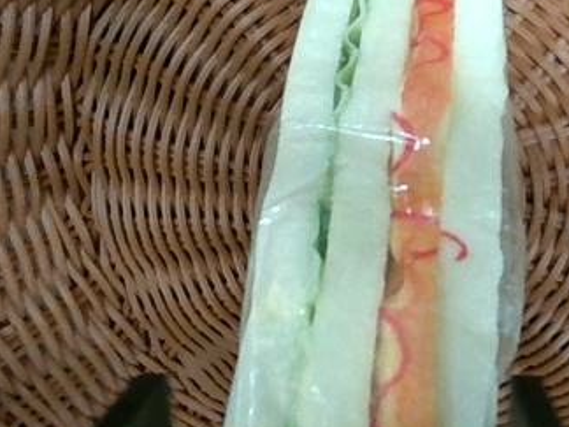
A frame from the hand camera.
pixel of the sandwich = (387, 275)
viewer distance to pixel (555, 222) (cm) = 20.1
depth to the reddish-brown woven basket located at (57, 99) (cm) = 23.0
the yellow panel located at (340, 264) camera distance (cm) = Not in frame.
